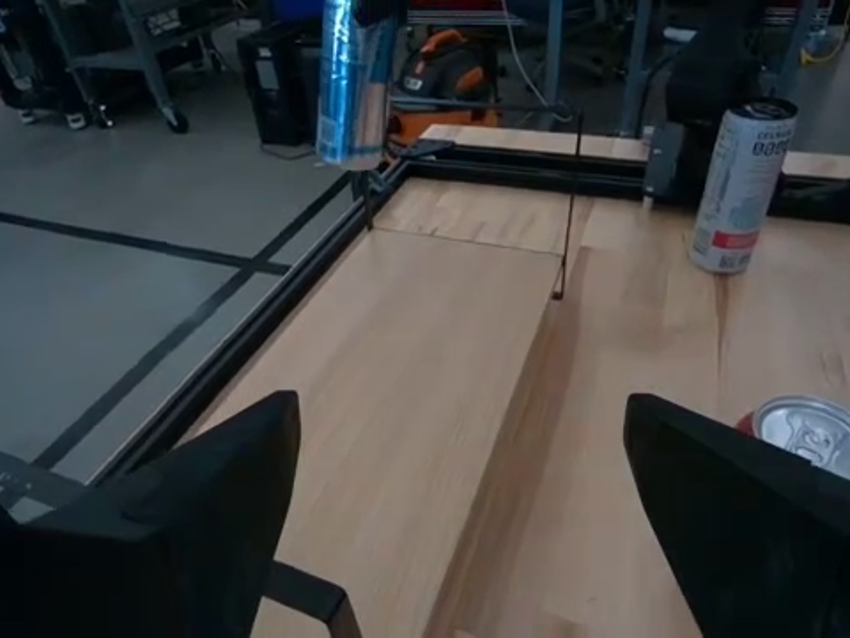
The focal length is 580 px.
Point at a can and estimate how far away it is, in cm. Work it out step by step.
Position in the image: (758, 124)
Endpoints: (710, 271), (768, 98)
Span in pixels = √((768 − 710)² + (271 − 98)²) = 182 px
Real span ≈ 16.0 cm
Depth = focal length × real span ÷ span in pixels = 580 × 16.0 ÷ 182 = 51.0 cm
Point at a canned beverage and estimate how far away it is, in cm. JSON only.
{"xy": [808, 426], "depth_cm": 26.9}
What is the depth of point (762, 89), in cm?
57.8
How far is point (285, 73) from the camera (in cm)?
316.6
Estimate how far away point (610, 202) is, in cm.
69.4
